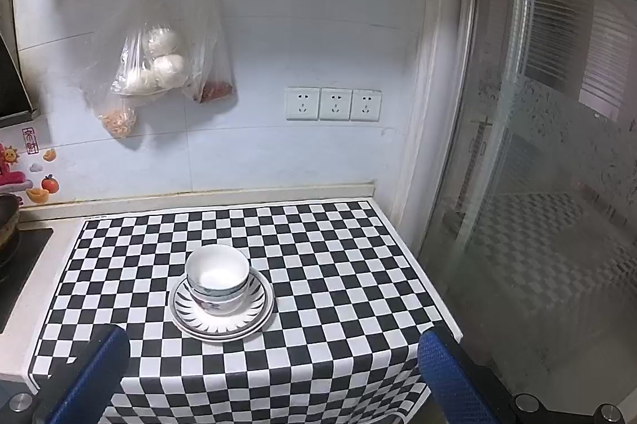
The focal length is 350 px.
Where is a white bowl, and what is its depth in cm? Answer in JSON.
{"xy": [217, 271], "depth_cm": 57.2}
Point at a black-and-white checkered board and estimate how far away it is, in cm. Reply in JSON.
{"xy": [332, 362], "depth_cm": 53.8}
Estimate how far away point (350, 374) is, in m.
0.549
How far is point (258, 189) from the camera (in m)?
0.924
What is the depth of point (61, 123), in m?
0.732
